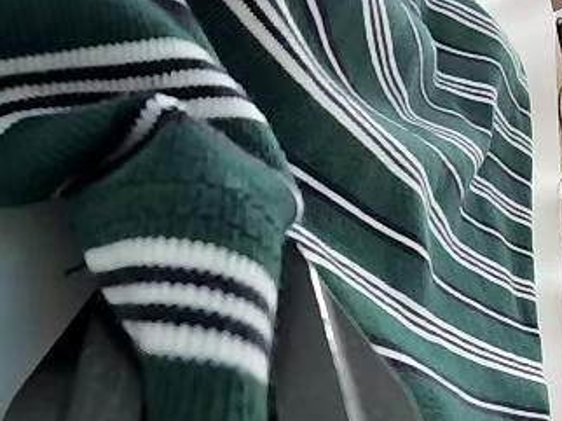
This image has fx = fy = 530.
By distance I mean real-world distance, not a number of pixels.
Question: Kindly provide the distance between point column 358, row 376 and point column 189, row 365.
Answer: Around 20 mm.

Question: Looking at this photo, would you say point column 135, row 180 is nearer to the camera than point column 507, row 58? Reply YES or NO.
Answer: YES.

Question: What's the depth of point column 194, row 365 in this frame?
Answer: Around 58 mm.

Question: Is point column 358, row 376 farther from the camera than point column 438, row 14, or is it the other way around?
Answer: Point column 438, row 14.

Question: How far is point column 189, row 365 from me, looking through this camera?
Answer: Around 58 mm.

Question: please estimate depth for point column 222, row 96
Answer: Around 72 mm.

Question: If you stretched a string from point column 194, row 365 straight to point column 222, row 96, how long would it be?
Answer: Around 36 mm.

